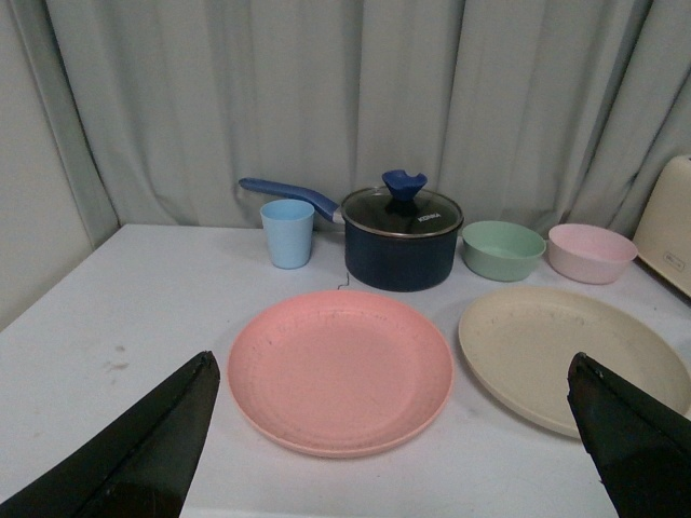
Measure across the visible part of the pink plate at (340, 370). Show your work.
Actual span ~ 22.2 cm
Edges: (227, 373), (452, 373)
Span in pixels = 452 - 227 = 225 px
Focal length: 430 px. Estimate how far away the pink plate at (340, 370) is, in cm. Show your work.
Distance from the camera = focal length * actual span / span in pixels = 430 * 22.2 / 225 = 42.4 cm
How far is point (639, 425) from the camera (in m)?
0.08
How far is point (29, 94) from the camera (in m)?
0.54
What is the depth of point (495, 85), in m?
0.57
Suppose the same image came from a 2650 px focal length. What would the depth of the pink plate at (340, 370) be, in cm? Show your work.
Distance from the camera = focal length * actual span / span in pixels = 2650 * 22.2 / 225 = 261.5 cm
